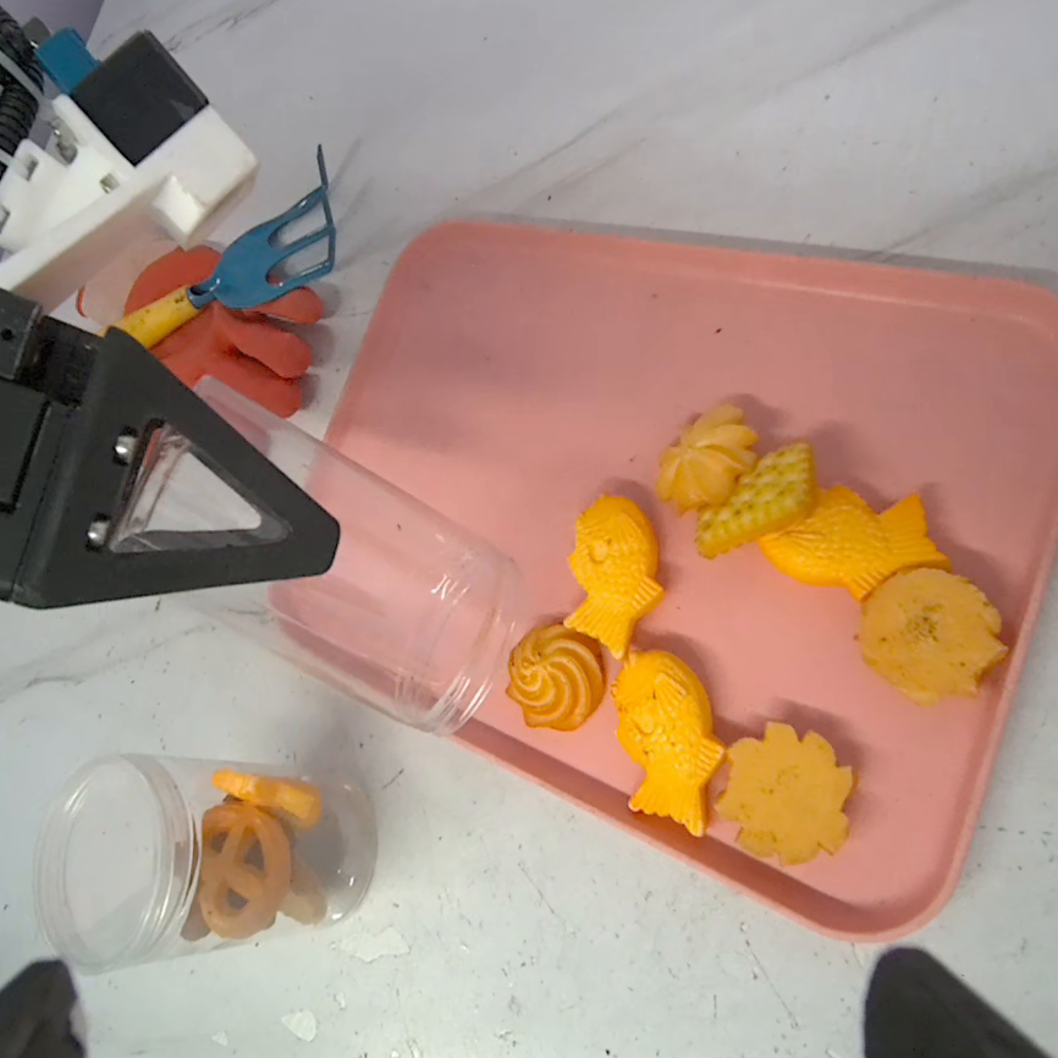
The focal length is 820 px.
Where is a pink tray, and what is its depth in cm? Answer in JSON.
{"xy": [576, 348], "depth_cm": 37.8}
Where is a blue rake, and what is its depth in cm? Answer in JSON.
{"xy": [274, 253], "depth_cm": 47.9}
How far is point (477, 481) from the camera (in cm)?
38.5
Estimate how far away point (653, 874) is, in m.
0.308
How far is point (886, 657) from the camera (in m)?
0.276
